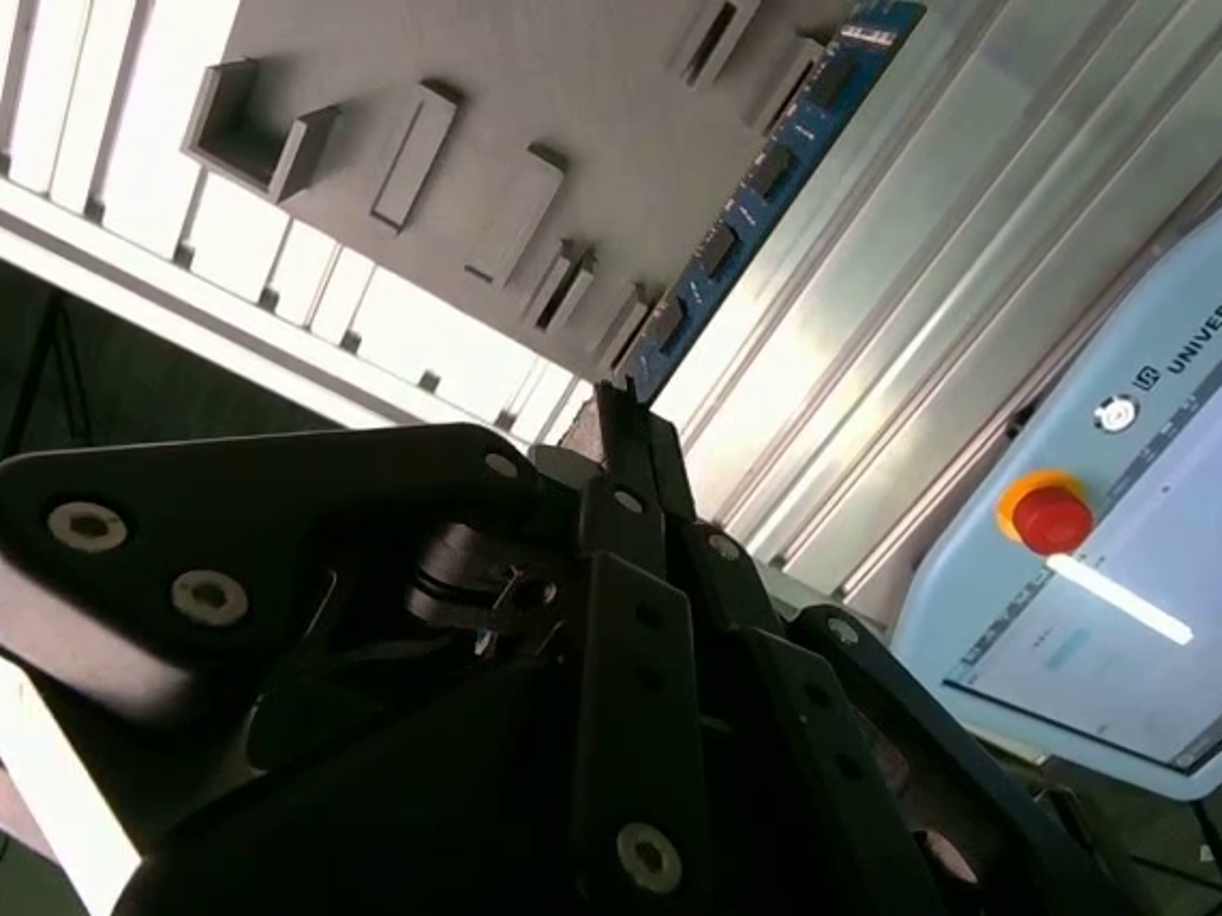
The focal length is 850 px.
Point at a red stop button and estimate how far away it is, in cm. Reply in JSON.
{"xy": [1054, 518], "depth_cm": 35.6}
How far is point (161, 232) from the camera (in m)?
0.365
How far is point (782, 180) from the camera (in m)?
0.167
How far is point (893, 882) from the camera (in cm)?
7.3
